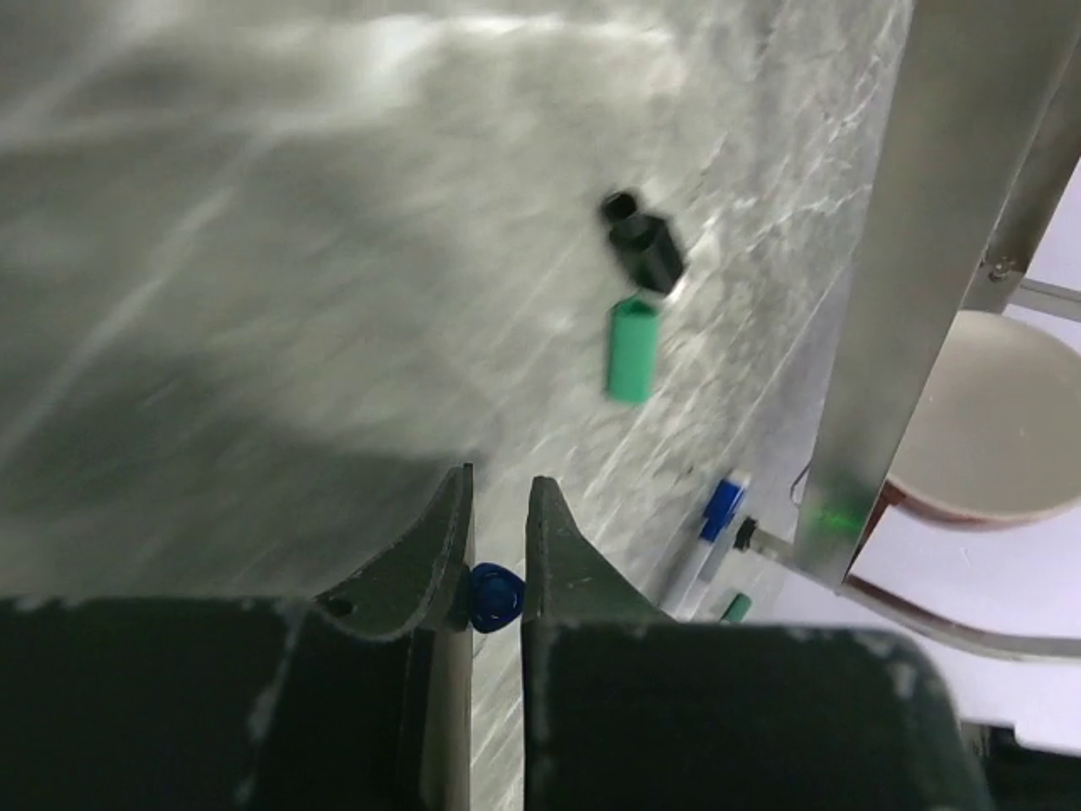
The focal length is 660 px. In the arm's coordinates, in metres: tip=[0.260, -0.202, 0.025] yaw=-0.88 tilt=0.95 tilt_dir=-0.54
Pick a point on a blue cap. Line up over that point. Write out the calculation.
Blue cap: pixel (494, 595)
Where the gripper would land: (462, 461)
Error right in the image ~ -0.026 m (as if seen from straight overhead; perspective puts the point's pixel right of the landing spot)
Error up in the image ~ 0.002 m
Image right, in the arm's axes = (cos(yaw), sin(yaw)) = (cos(-0.88), sin(-0.88)) = (0.637, -0.771)
Image up, in the arm's axes = (-sin(yaw), cos(yaw)) = (0.771, 0.637)
Move = error right * image right + error up * image up = -0.026 * (0.637, -0.771) + 0.002 * (0.771, 0.637) = (-0.015, 0.021) m
Goal = tip + move = (0.260, -0.202) + (-0.015, 0.021) = (0.245, -0.181) m
Distance to move = sqrt((-0.015)**2 + 0.021**2) = 0.026 m
Lined up already (within 0.02 m)? 0.026 >= 0.02, so no
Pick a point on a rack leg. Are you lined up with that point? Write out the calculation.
Rack leg: pixel (921, 254)
Where the gripper would land: (462, 461)
Error right in the image ~ 0.109 m
Error up in the image ~ 0.034 m
Image right, in the arm's axes = (cos(yaw), sin(yaw)) = (cos(-0.88), sin(-0.88)) = (0.637, -0.771)
Image up, in the arm's axes = (-sin(yaw), cos(yaw)) = (0.771, 0.637)
Move = error right * image right + error up * image up = 0.109 * (0.637, -0.771) + 0.034 * (0.771, 0.637) = (0.096, -0.062) m
Goal = tip + move = (0.260, -0.202) + (0.096, -0.062) = (0.356, -0.264) m
Distance to move = sqrt(0.096**2 + (-0.062)**2) = 0.114 m
Lined up (within 0.02 m)? 0.114 >= 0.02, so no
